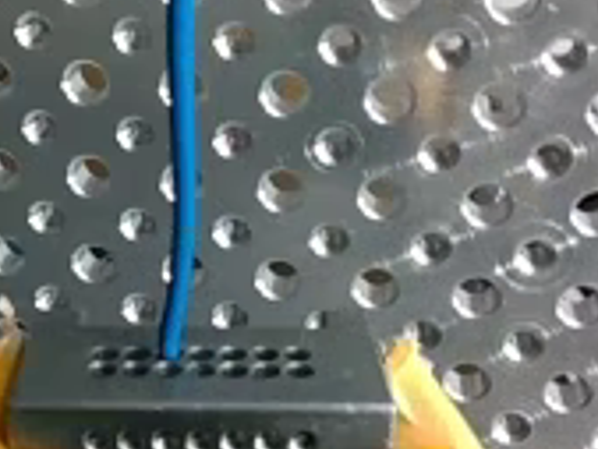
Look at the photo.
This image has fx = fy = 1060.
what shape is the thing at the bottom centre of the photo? it's a rectangular block with rows of small round holes.
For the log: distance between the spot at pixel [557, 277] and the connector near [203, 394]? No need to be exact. Around 5 in.
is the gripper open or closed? looks open, with the yellow-orange tips apart
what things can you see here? blue cable, grey block with holes, dimpled metal-looking surface, yellow-orange pieces
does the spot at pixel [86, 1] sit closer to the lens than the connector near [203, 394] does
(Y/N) N
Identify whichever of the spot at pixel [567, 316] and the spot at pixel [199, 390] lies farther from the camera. Probably the spot at pixel [567, 316].
